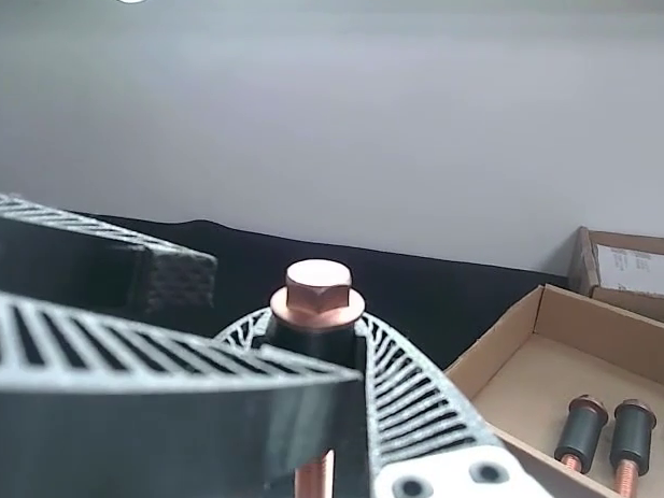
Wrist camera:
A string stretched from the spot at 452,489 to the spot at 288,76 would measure 16 inches.
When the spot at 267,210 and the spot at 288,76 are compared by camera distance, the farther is the spot at 267,210.
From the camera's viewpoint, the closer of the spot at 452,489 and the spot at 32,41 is the spot at 452,489.
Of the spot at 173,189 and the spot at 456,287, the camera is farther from the spot at 173,189.
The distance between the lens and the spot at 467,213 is 18 inches.
